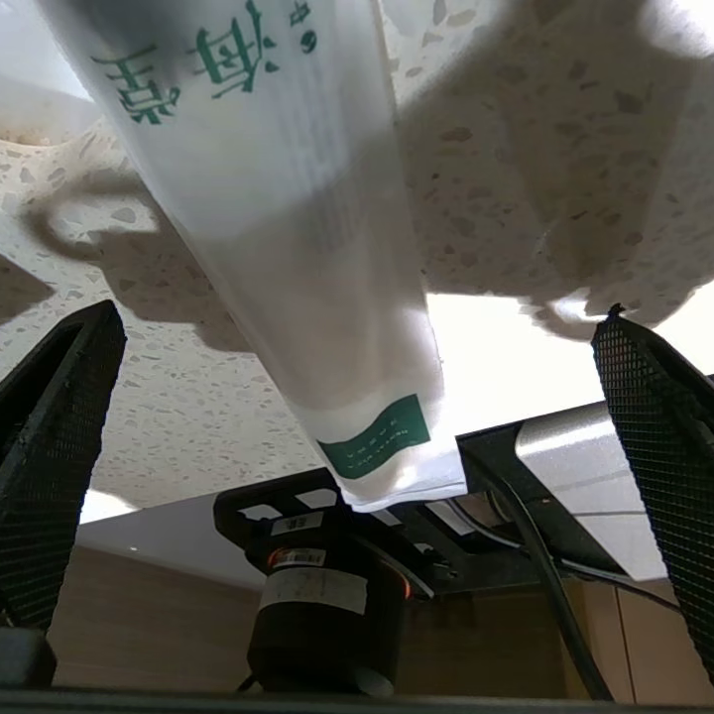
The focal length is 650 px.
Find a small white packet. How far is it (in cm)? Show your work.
Pixel: (307, 247)
Endpoints: (197, 262), (397, 136)
Size in pixels = sqrt((397 - 197)^2 + (262 - 136)^2) = 236 px
Actual size ≈ 3.6 cm
Depth = focal length * actual size / size in pixels = 650 * 3.6 / 236 = 9.9 cm
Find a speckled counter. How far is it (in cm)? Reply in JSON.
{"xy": [147, 416], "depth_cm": 18.8}
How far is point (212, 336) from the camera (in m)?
0.15
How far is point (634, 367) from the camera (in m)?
0.10
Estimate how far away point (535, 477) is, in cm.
29.2
